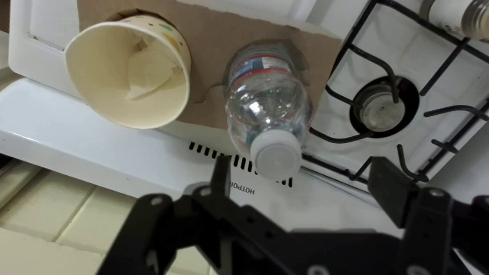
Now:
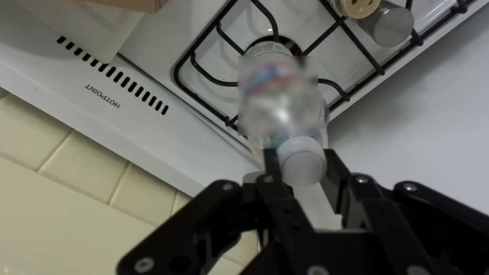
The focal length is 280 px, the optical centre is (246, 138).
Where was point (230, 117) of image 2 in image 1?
[351, 170]
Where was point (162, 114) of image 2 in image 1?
[290, 186]
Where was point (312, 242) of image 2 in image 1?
on the gripper
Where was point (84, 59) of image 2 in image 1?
[212, 156]
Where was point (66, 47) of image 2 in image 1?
[197, 151]
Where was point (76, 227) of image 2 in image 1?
out of view
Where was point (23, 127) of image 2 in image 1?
hidden
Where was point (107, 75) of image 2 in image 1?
[234, 164]
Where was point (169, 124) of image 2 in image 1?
[299, 194]
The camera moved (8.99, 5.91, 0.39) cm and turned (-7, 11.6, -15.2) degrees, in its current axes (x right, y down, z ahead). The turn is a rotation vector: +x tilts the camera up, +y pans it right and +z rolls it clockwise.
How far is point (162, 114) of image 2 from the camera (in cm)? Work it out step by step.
Match in image 1: (290, 186)
Lens distortion: small
Corrected for the turn = (290, 186) rotated by (7, -11.6, 15.2) degrees = (224, 154)
Shift in x = 224 - 162 = 62 px
Pixels from centre = 224 - 246 = -22 px
Depth = (focal length · move right - pixels from centre · move ahead) / shift = (280 · 8.99 - (-22) · 0.39) / 62 = (2517.2 - (-8.58)) / 62 = 2525.78 / 62 = 40.7 cm
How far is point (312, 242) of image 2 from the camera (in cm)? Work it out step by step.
Match in image 1: it moves with the camera, so can't triangulate
Depth ≈ 8.0 cm
